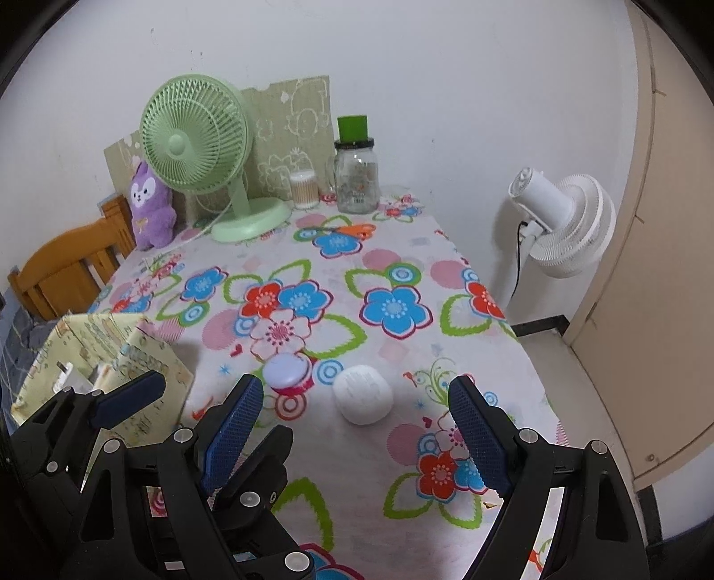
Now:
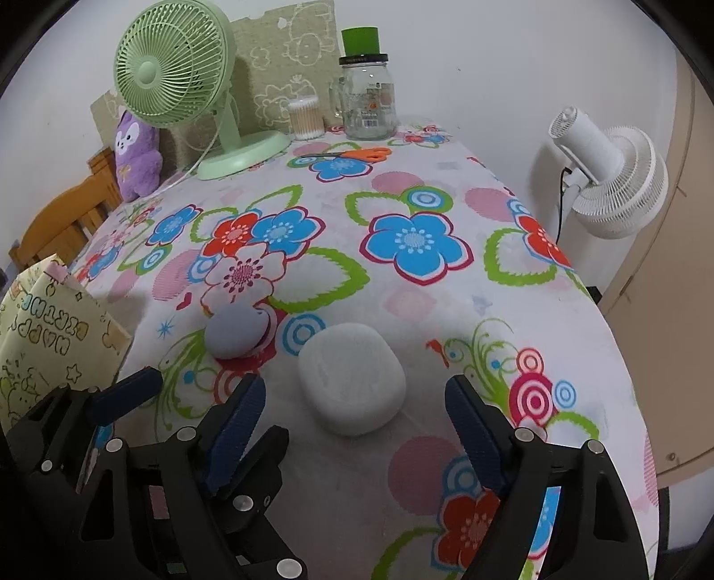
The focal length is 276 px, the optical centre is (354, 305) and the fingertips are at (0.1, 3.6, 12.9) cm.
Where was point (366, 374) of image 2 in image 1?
[373, 392]
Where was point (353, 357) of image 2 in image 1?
[364, 383]
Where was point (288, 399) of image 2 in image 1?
[327, 408]
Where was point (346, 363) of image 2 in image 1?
[361, 386]
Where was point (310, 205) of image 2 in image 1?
[319, 279]
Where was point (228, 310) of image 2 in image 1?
[278, 358]
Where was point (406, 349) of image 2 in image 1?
[392, 377]
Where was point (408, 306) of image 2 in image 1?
[392, 353]
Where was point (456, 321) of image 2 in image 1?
[421, 360]
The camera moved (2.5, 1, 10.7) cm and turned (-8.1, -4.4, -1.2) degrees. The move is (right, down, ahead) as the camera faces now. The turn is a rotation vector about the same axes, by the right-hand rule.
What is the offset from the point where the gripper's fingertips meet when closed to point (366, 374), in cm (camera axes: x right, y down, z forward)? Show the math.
In image 1: (373, 392)
Lens distortion: small
Without the rotation = (373, 392) rotated by (8.1, 4.4, 1.2) degrees = (392, 352)
Shift in x = 392 − 366 = 26 px
Pixels from centre = 392 − 354 = 38 px
Depth = (focal length × move right − pixels from centre × move ahead) / shift = (276 × 2.5 − 38 × 10.7) / 26 = (690 − 406.6) / 26 = 283.4 / 26 = 10.9 cm
Right of the camera = (x − centre x) × depth / focal length = (366 − 354) × 10.9 / 276 = 0.5 cm
Down from the camera = (y − centre y) × depth / focal length = (374 − 305) × 10.9 / 276 = 2.7 cm
Offset = (right, down, depth) − fingertips = (0.5, 2.7, 10.9) − (0.1, 3.6, 12.9) = (0.4, -0.9, -2.0) cm
Between the fingers? maybe
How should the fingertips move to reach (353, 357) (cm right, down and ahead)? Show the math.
In image 1: (364, 383)
Lens distortion: small
Without the rotation = (364, 383) rotated by (8.1, 4.4, 1.2) degrees = (384, 343)
Shift in x = 384 − 353 = 31 px
Pixels from centre = 384 − 354 = 30 px
Depth = (focal length × move right − pixels from centre × move ahead) / shift = (276 × 2.5 − 30 × 10.7) / 31 = (690 − 321) / 31 = 369 / 31 = 11.9 cm
Right of the camera = (x − centre x) × depth / focal length = (353 − 354) × 11.9 / 276 = 0.0 cm
Down from the camera = (y − centre y) × depth / focal length = (357 − 305) × 11.9 / 276 = 2.2 cm
Offset = (right, down, depth) − fingertips = (0.0, 2.2, 11.9) − (0.1, 3.6, 12.9) = (-0.1, -1.4, -1.0) cm
Between the fingers? maybe
